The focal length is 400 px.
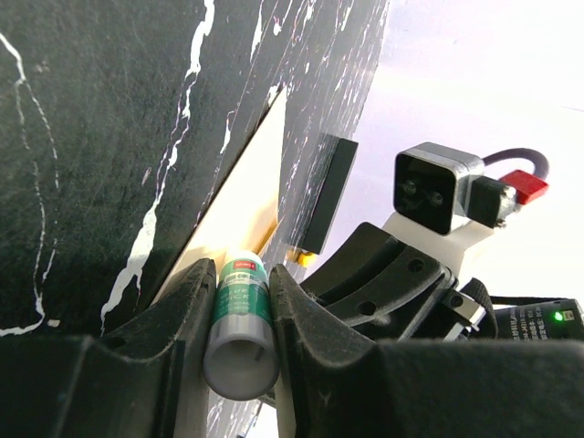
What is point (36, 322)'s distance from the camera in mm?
68

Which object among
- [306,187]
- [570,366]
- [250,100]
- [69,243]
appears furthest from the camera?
[306,187]

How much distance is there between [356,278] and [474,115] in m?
0.738

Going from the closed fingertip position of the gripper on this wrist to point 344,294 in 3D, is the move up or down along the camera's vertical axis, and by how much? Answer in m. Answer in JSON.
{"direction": "down", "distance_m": 0.020}

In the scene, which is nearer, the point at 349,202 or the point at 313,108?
the point at 313,108

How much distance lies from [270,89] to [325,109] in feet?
0.568

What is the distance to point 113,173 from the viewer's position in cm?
7.7

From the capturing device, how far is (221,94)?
0.381 feet

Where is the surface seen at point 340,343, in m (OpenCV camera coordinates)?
(0.009, 0.024, 0.076)

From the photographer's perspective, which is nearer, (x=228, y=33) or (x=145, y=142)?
(x=145, y=142)

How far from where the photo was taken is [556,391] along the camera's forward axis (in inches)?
1.32

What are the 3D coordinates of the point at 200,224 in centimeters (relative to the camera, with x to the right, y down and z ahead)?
(-3.2, 0.2, 13.3)

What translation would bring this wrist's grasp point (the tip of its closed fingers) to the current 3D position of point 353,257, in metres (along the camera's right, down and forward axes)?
(0.052, 0.002, 0.071)

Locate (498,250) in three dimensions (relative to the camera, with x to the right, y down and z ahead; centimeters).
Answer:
(39.8, 6.1, 80.8)

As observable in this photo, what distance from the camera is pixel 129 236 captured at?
9.1 centimetres

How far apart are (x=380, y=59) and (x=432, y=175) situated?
643mm

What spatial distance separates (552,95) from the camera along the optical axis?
0.772 meters

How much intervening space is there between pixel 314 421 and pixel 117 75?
0.223ft

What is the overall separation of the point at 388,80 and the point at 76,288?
2.868ft

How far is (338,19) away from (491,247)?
0.540 ft

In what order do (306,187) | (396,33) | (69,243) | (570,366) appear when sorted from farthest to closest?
(396,33), (306,187), (69,243), (570,366)

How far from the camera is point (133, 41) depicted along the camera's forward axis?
0.070m

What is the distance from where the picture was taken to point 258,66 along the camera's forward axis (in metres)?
0.138

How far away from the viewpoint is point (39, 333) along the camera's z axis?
69 mm

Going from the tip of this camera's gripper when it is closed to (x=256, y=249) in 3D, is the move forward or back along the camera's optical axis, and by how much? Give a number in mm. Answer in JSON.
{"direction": "forward", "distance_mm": 86}

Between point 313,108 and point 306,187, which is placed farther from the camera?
point 306,187

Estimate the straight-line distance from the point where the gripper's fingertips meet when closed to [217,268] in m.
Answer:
0.023
